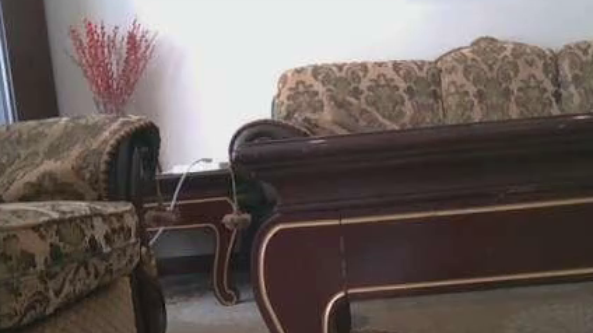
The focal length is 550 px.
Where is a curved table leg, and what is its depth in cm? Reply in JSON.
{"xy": [295, 266], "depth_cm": 71.1}
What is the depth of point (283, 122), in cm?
192.2
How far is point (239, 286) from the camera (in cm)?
216.4
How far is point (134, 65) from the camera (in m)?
2.695
